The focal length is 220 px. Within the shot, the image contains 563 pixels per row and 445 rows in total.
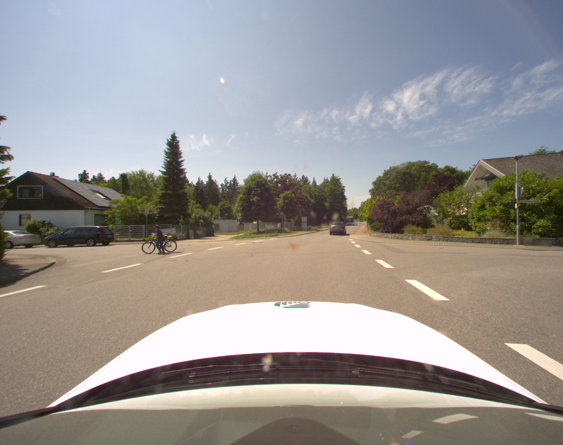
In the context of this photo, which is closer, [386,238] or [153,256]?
[153,256]

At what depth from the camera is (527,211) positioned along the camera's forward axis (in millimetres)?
13953

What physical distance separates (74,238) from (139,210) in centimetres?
890

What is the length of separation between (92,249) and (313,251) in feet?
52.9

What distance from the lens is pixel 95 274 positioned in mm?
7398

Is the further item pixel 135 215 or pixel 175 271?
pixel 135 215

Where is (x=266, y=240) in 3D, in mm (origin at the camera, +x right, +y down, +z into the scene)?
(-1304, 1555, 20364)

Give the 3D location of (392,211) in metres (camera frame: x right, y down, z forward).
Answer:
(10.74, -1.05, 21.07)

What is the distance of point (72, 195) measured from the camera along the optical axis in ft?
82.1

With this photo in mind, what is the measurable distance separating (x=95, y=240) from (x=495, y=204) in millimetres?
30748

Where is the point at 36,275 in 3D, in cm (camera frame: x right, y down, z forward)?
(-813, 173, 771)

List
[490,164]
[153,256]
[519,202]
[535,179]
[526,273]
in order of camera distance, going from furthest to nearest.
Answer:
[490,164] > [535,179] > [519,202] > [153,256] > [526,273]

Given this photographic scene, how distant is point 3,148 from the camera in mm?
9113

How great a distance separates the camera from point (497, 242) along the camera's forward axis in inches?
510

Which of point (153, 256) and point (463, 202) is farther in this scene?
point (463, 202)

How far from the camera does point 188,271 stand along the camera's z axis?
7197 millimetres

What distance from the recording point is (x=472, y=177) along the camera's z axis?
23.7 meters

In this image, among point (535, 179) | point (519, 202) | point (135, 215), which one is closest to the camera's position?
point (519, 202)

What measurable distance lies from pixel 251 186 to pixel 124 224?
16414mm

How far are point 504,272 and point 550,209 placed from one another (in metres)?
11.9

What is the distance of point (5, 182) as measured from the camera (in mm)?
8920

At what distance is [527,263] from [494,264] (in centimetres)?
124

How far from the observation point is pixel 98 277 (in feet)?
22.9
